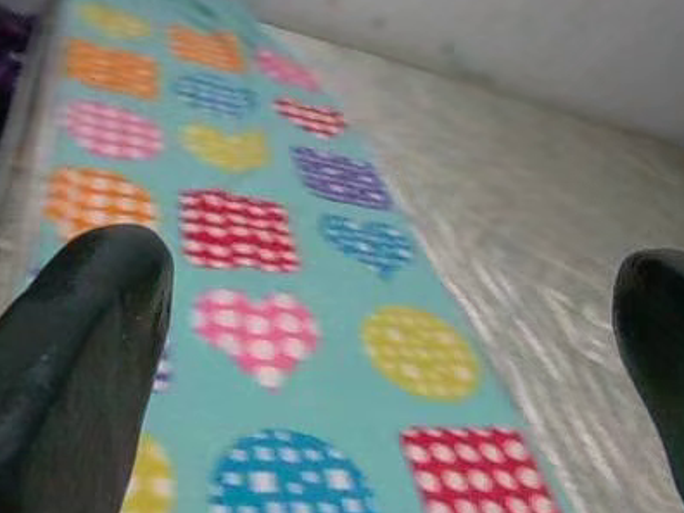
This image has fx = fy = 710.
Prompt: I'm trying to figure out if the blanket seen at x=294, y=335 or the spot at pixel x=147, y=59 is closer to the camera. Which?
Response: the blanket seen at x=294, y=335

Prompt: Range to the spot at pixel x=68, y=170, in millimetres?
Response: roughly 733 millimetres

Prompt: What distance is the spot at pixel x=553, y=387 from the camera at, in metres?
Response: roughly 0.759 metres

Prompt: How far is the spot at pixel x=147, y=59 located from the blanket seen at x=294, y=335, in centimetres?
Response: roughly 54.8 centimetres

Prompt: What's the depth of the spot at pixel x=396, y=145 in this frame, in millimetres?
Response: roughly 1137 millimetres

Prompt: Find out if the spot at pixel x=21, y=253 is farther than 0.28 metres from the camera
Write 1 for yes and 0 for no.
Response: 1

